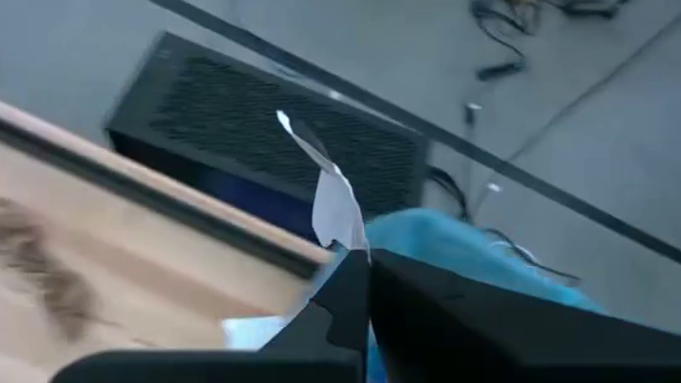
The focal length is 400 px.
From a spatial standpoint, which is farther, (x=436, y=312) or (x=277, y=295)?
(x=277, y=295)

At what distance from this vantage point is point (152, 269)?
0.43m

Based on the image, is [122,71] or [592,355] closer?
[592,355]

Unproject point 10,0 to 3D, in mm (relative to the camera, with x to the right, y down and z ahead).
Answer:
(-1107, -640, 1304)

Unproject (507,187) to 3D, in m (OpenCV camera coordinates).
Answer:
(0.689, -0.017, 1.680)

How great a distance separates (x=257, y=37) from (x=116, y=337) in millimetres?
1378

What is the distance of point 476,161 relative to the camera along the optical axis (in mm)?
1676

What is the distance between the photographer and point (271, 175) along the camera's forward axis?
73.2cm

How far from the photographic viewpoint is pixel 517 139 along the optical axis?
5.909 ft

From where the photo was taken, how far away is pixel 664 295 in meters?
1.73

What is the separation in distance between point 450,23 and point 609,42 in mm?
1066

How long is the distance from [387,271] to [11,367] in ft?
1.45

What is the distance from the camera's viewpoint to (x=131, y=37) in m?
1.39

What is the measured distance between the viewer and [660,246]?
183.5 centimetres

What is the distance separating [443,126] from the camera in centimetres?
168.7

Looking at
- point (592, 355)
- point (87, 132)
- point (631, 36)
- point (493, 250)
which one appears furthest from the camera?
point (631, 36)

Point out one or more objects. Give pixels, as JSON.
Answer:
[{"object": "white paper scrap", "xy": [332, 199]}]

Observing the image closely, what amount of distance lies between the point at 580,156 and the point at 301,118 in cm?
162.1
